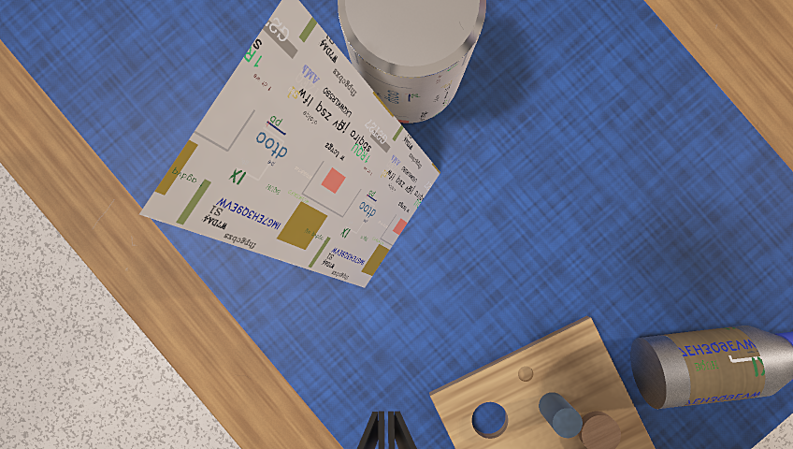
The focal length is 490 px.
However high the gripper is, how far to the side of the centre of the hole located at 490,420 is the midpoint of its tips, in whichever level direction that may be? 4.0 inches
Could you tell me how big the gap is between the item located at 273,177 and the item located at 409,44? 0.4 inches
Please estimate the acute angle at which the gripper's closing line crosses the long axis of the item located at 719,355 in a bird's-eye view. 6°
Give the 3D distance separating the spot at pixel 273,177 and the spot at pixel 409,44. 3.6 inches
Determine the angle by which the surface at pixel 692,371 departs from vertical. 78°
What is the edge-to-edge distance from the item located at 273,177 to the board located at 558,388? 3.4 inches
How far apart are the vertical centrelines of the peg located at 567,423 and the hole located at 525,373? 1.1 inches
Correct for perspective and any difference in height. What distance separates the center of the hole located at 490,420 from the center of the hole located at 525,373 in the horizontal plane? 1.6 inches
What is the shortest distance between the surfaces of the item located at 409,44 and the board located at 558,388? 6.8 inches
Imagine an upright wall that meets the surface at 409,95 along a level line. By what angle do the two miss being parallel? 0°
